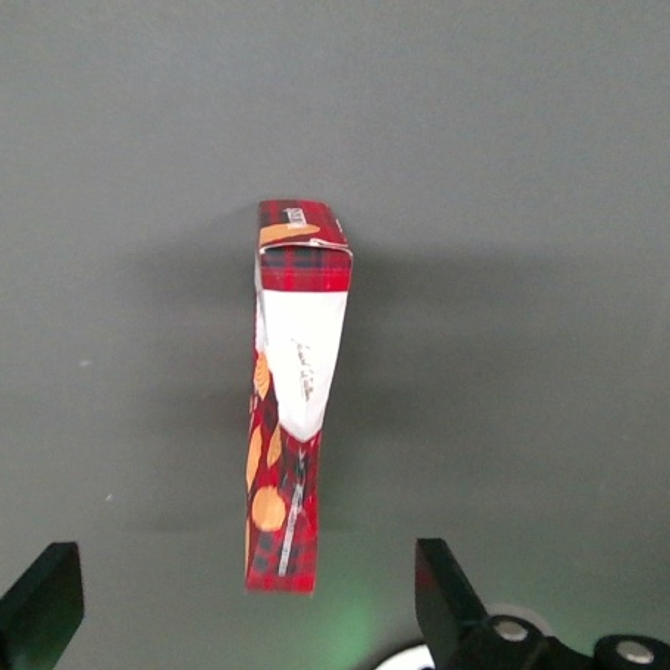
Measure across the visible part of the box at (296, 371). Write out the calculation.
Actual span: about 22.7 cm
Endpoints: (283, 591), (307, 201)
Span in pixels = sqrt((307 - 283)^2 + (591 - 201)^2) = 391 px
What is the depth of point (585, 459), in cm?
42.2
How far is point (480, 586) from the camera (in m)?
0.476
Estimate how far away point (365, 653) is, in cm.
50.9
